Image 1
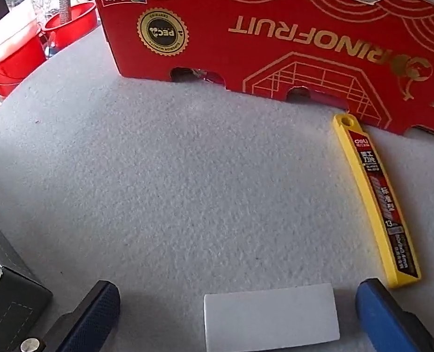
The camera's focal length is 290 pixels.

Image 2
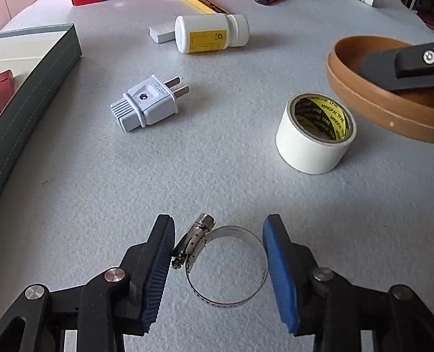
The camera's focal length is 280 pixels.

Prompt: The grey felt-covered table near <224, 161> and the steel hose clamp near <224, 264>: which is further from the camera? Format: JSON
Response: {"answer": "grey felt-covered table"}

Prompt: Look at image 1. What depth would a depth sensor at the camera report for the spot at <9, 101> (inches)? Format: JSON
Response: {"answer_in": 8.1}

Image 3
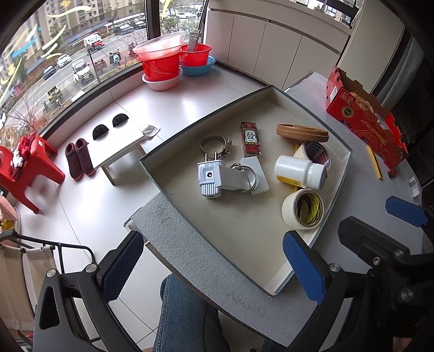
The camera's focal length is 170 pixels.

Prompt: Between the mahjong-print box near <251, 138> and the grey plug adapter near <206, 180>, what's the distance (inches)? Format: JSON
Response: {"answer_in": 3.8}

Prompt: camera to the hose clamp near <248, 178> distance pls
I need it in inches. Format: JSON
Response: {"answer_in": 7.9}

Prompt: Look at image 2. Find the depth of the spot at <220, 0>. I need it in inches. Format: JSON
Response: {"answer_in": 12.2}

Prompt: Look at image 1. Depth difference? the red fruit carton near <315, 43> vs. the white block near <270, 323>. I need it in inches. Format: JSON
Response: {"answer_in": 1.5}

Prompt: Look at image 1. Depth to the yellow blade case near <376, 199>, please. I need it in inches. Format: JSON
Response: {"answer_in": 4.7}

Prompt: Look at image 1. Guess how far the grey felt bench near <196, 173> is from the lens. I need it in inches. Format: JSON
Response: {"answer_in": 5.7}

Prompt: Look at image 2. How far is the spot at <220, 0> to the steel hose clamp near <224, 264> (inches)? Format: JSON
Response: {"answer_in": 12.8}

